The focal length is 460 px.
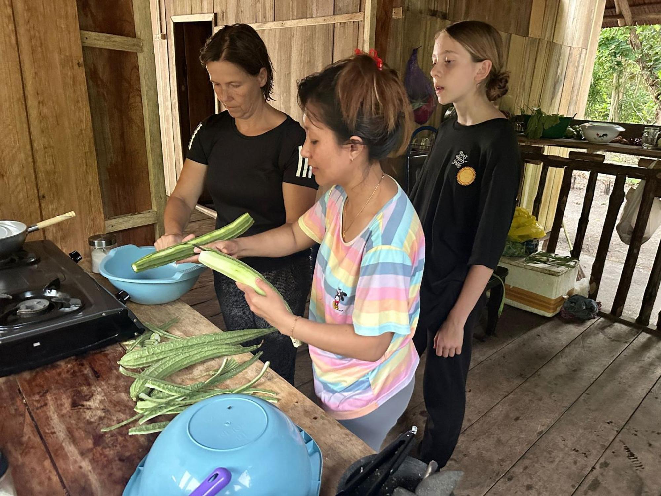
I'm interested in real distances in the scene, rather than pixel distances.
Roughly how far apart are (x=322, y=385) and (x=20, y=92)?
2.01 m

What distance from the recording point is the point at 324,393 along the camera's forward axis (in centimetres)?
152

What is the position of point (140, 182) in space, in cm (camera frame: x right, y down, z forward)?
(-123, -42, 296)

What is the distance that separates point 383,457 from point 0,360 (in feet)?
3.68

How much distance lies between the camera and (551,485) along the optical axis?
238 cm

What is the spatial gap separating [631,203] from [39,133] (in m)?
4.51

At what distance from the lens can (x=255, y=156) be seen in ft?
6.62

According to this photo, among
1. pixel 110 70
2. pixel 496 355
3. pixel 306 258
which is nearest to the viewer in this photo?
pixel 306 258

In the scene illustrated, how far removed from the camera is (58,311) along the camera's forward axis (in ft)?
4.57

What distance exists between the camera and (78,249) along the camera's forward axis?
8.49ft

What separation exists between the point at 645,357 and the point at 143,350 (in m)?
3.83

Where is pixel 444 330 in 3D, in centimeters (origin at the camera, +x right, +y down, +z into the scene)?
(51, 37, 204)

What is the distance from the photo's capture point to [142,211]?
3.01 meters

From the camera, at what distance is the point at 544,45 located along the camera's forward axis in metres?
5.53

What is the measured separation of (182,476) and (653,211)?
4.44m

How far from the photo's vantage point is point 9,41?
2.12 metres

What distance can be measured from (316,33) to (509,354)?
3327mm

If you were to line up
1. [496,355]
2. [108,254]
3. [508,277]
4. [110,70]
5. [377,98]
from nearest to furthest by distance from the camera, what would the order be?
1. [377,98]
2. [108,254]
3. [110,70]
4. [496,355]
5. [508,277]

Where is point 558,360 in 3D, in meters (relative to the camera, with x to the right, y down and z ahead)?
(1.76, 0.87, 3.53)

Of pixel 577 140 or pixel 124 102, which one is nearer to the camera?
pixel 124 102

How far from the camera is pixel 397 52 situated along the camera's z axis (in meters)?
4.15

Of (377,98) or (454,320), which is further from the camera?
(454,320)

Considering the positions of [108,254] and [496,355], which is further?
[496,355]
